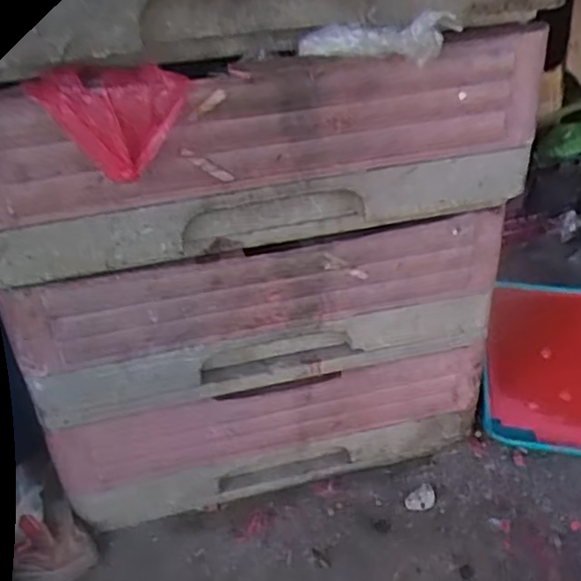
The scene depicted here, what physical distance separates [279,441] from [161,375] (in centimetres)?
21.2

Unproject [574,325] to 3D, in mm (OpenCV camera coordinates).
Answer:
(541, 67, 1295)

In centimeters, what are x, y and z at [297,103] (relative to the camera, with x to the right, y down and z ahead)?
(0.7, -17.3, 63.4)

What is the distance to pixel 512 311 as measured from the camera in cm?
128.6

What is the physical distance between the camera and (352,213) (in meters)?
0.763

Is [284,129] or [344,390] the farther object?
[344,390]

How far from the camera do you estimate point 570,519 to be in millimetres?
944

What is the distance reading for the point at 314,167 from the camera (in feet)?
2.238

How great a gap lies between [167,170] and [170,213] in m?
0.047

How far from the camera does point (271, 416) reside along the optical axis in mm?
905

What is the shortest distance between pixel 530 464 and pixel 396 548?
260mm

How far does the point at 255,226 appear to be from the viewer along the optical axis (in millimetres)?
736

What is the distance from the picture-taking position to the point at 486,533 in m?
0.934

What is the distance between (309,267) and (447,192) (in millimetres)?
174

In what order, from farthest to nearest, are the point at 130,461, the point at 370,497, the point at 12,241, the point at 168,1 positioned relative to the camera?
1. the point at 370,497
2. the point at 130,461
3. the point at 12,241
4. the point at 168,1

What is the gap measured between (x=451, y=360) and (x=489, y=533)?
0.801 feet

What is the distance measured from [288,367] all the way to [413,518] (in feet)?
0.950

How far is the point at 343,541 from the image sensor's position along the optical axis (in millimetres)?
924

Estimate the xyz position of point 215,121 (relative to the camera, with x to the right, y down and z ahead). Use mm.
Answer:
(-68, -154, 628)

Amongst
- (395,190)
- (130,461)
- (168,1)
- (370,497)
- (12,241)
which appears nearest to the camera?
(168,1)

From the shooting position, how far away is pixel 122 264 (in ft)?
2.291

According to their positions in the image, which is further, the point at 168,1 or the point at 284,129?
the point at 284,129
